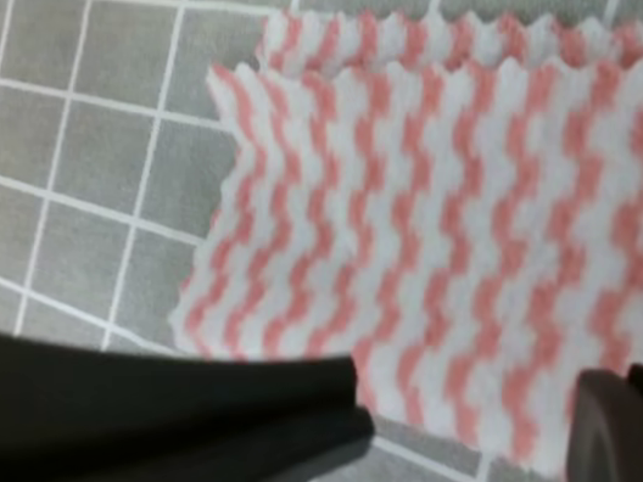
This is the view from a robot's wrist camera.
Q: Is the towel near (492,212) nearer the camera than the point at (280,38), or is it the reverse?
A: the towel near (492,212)
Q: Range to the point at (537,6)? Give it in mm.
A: 195 millimetres
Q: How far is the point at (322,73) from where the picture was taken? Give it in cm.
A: 22.4 centimetres
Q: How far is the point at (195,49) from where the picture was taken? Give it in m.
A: 0.256 metres
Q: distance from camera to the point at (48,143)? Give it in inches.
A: 11.6 inches
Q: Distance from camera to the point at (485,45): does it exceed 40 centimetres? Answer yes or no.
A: no
